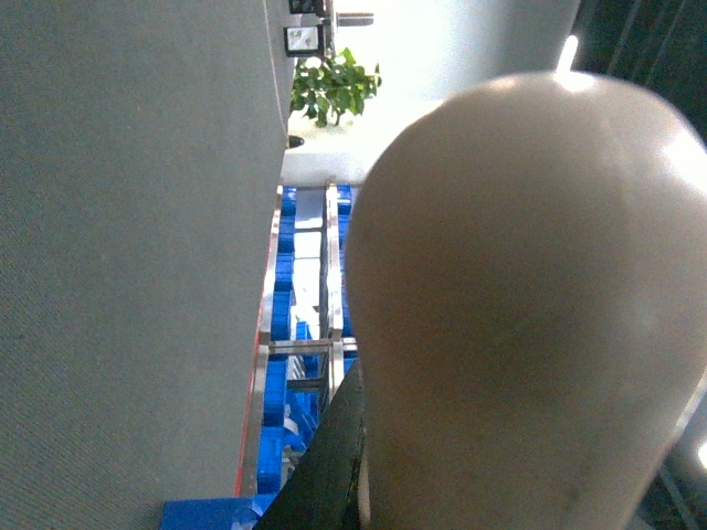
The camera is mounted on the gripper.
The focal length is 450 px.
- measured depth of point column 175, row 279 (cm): 45
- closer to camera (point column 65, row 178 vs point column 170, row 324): point column 65, row 178
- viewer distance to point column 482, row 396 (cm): 5
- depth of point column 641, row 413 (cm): 5
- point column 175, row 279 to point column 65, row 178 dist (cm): 19
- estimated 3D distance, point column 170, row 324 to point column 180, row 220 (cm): 12
